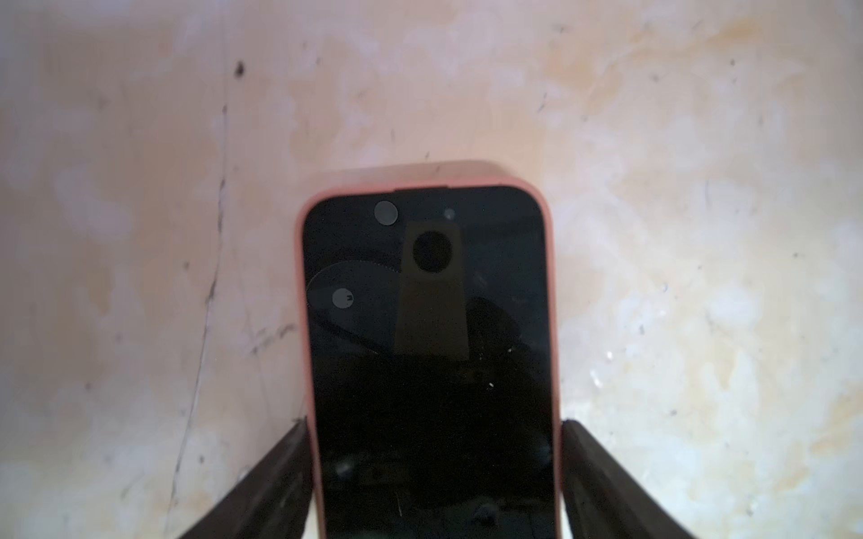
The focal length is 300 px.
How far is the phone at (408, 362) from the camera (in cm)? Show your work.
Physical size ~ 7.1 cm
Opposite edges: (307, 367), (556, 357)
Size in the image = sqrt((556 - 307)**2 + (367 - 357)**2) = 249 px
Depth = focal length * physical size / size in the image = 300 * 7.1 / 249 = 8.6 cm
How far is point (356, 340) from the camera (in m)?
0.086
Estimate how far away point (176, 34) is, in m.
0.091
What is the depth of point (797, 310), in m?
0.105
